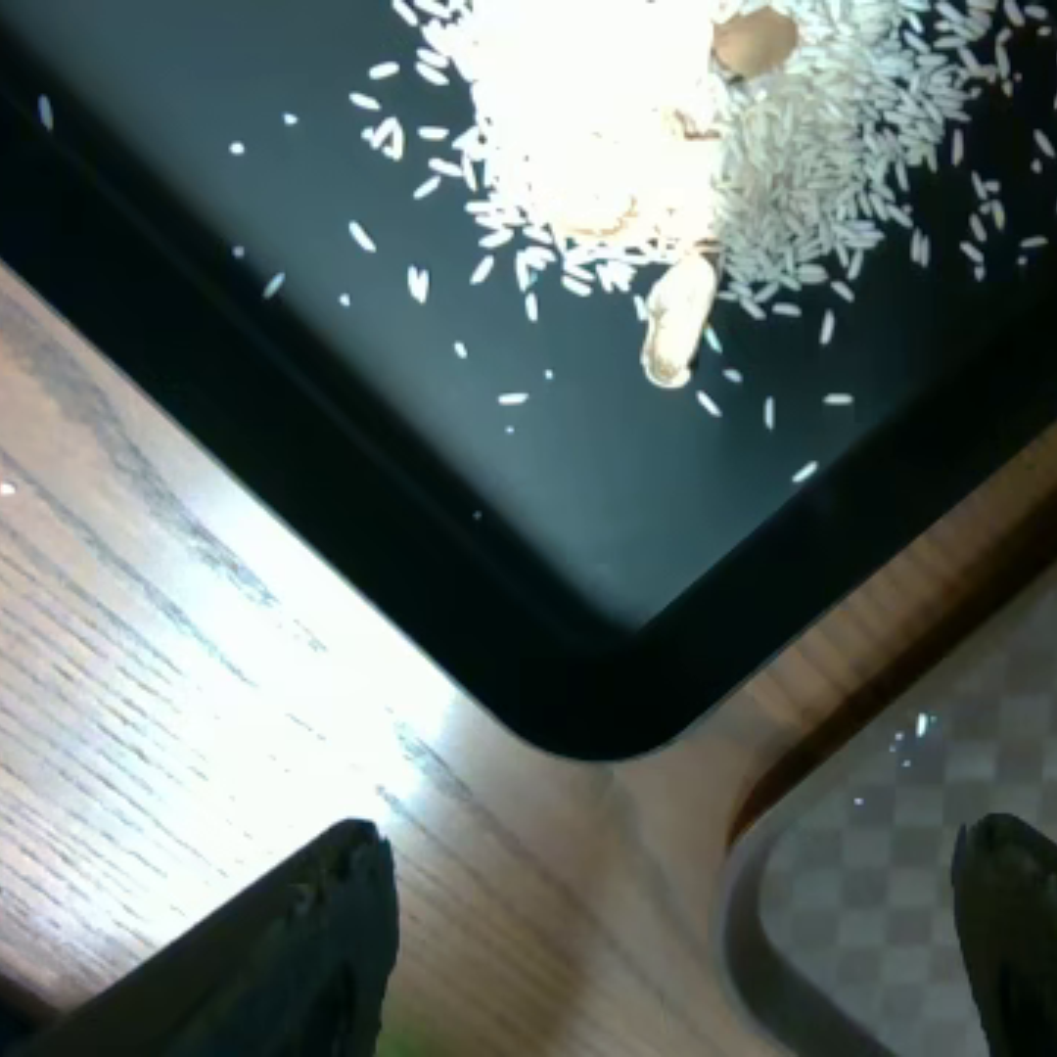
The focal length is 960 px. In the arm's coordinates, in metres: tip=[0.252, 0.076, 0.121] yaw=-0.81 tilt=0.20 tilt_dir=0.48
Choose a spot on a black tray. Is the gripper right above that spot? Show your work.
Black tray: pixel (597, 556)
Going straight down, the gripper lands at: (633, 529)
Offset right in the picture ≈ -0.009 m
Offset up in the picture ≈ -0.007 m
Picture right, in the arm's axes = (cos(yaw), sin(yaw)) = (cos(-0.81), sin(-0.81)) = (0.689, -0.724)
Picture up, in the arm's axes = (-sin(yaw), cos(yaw)) = (0.724, 0.689)
Move = offset right * picture right + offset up * picture up = -0.009 * (0.689, -0.724) + (-0.007) * (0.724, 0.689) = (-0.011, 0.002) m
Target = tip + move = (0.252, 0.076) + (-0.011, 0.002) = (0.241, 0.078) m
Length of the move = sqrt((-0.011)^2 + 0.002^2) = 0.011 m
Lined up (within 0.02 m)? 0.011 < 0.02, so yes
